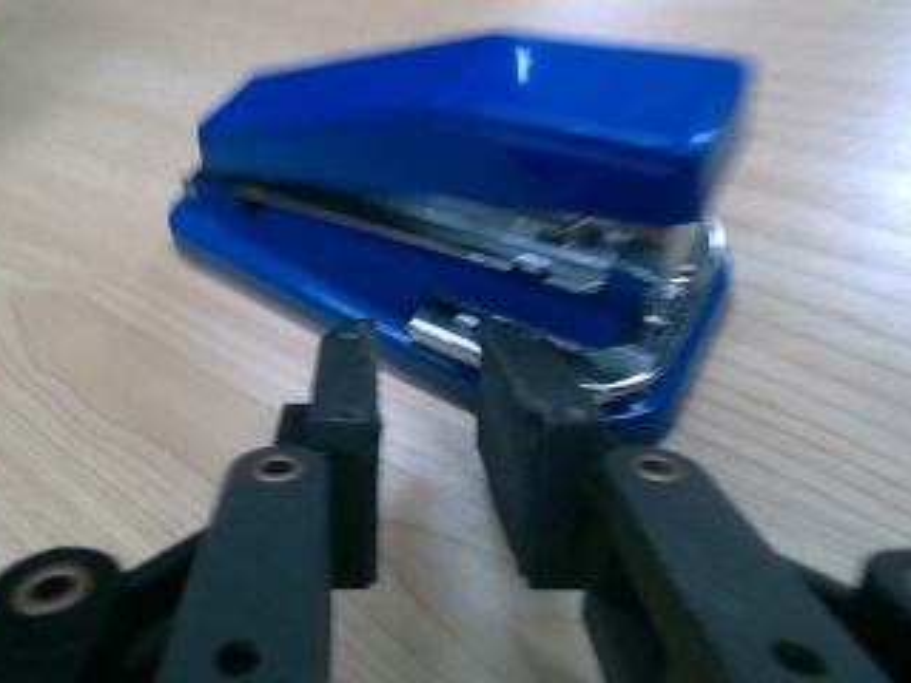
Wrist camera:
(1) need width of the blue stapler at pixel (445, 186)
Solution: Measured across, the blue stapler at pixel (445, 186) comes to 6.0 centimeters.
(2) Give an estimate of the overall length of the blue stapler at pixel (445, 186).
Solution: The overall length of the blue stapler at pixel (445, 186) works out to 13.1 centimeters.
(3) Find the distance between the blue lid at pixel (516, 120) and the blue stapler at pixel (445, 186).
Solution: distance from the blue lid at pixel (516, 120) to the blue stapler at pixel (445, 186) is roughly 1.8 centimeters
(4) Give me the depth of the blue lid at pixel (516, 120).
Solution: In camera coordinates, the blue lid at pixel (516, 120) has a depth of 8.1 centimeters.
